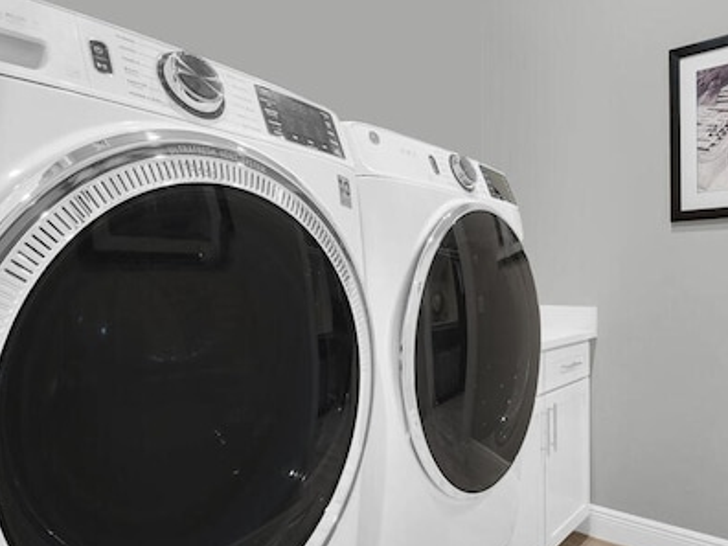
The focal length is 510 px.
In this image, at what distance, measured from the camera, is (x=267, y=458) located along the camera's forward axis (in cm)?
59

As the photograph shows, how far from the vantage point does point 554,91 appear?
6.96 feet

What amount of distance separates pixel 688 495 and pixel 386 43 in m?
1.97

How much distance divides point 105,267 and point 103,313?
0.04 m

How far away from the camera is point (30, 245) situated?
42 centimetres

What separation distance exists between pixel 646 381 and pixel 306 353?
167 centimetres

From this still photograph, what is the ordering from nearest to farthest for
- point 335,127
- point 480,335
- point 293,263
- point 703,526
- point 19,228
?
point 19,228, point 293,263, point 335,127, point 480,335, point 703,526

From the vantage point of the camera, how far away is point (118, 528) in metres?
0.48

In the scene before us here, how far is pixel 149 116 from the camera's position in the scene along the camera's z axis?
515mm

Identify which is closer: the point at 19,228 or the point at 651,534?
the point at 19,228

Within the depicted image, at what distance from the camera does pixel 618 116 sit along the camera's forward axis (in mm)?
1931

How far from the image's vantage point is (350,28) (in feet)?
5.92

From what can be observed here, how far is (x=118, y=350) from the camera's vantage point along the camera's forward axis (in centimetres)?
48

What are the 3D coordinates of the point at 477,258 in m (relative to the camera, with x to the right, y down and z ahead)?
(0.21, -0.03, 0.92)

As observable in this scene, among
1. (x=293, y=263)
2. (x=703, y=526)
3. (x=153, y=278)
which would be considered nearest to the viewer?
(x=153, y=278)

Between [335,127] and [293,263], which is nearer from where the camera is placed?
[293,263]

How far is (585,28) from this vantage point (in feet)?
6.67

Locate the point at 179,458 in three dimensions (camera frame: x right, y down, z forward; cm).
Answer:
(-18, 19, 52)

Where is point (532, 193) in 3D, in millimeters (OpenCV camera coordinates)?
(737, -340, 2176)

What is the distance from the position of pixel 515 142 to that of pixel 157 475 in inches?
83.0

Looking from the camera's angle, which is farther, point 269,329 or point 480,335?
point 480,335

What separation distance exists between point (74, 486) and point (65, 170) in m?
0.27

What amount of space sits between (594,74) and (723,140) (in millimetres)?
559
